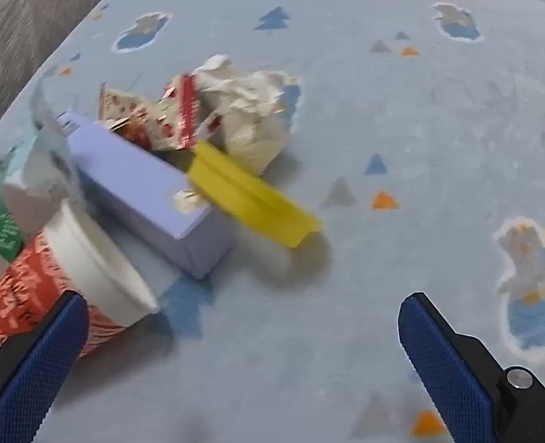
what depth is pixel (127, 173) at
From the viewpoint of this photo, pixel (127, 173) is 0.200 metres away.

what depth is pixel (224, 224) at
From the viewpoint of this photo, pixel (224, 224) is 0.202 metres away.

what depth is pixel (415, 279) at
From the viewpoint of this photo, pixel (415, 279) is 0.199 metres away.

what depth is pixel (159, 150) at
From the viewpoint of this photo, pixel (159, 150) is 0.212 metres away.

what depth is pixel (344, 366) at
From the viewpoint of this photo, pixel (344, 366) is 0.178 metres away.

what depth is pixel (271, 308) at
From the viewpoint of this photo, pixel (271, 308) is 0.199 metres away.

